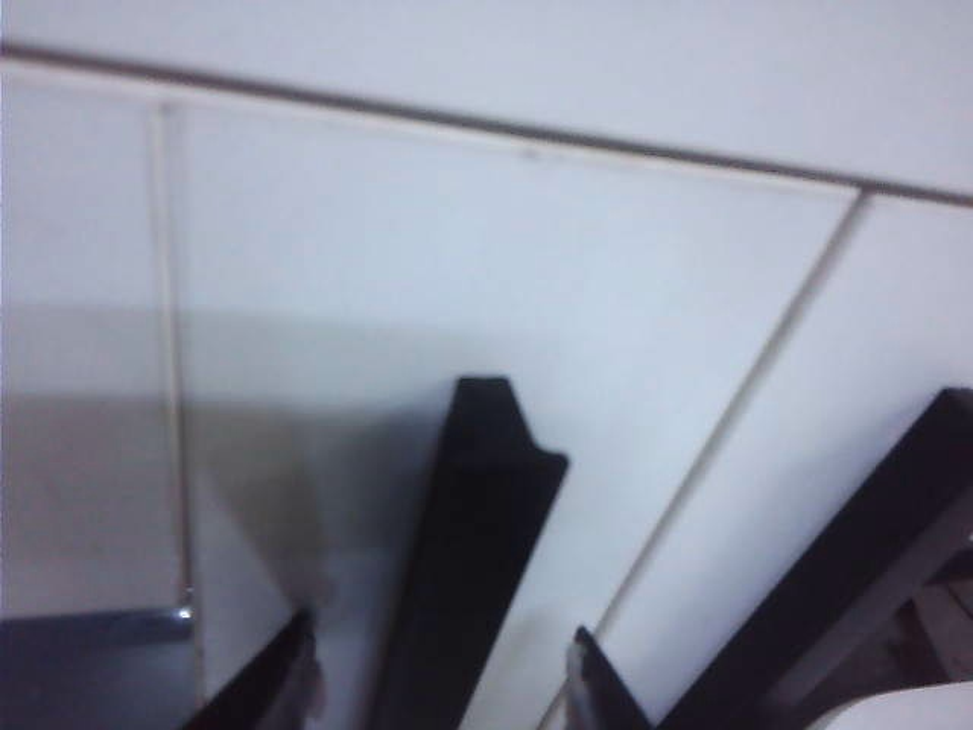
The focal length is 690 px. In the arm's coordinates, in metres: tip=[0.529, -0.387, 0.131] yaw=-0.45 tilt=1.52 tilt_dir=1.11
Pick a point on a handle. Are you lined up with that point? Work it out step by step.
Handle: pixel (472, 548)
Where the gripper would land if lowered vertically: (431, 643)
Gap right in the image ~ 0.003 m
Gap up in the image ~ -0.004 m
Image right, in the arm's axes = (cos(yaw), sin(yaw)) = (cos(-0.45), sin(-0.45)) = (0.900, -0.435)
Image up, in the arm's axes = (-sin(yaw), cos(yaw)) = (0.435, 0.900)
Move = gap right * image right + gap up * image up = 0.003 * (0.900, -0.435) + (-0.004) * (0.435, 0.900) = (0.001, -0.005) m
Goal = tip + move = (0.529, -0.387) + (0.001, -0.005) = (0.530, -0.392) m
Distance to move = sqrt(0.001**2 + (-0.005)**2) = 0.005 m
Lined up (within 0.02 m)? 0.005 < 0.02, so yes
